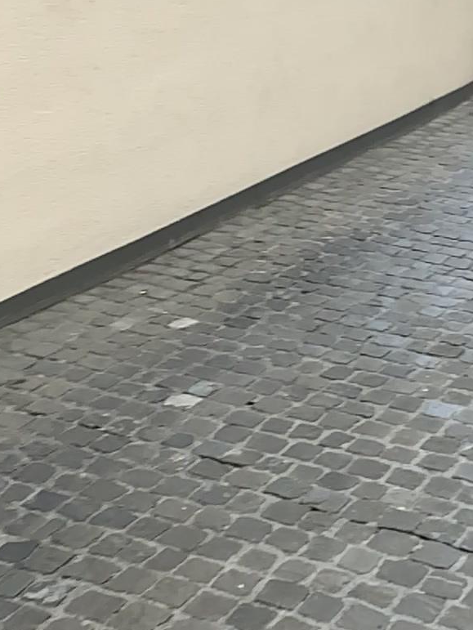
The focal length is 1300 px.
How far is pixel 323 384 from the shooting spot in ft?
12.4

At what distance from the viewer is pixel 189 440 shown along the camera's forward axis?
11.4 ft

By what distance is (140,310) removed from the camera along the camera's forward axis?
4374mm

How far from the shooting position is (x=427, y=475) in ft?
10.7

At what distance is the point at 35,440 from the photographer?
351 centimetres

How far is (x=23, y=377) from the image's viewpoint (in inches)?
152

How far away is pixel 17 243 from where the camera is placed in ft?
14.1

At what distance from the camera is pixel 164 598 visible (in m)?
2.78

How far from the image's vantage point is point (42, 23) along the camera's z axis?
4203 millimetres
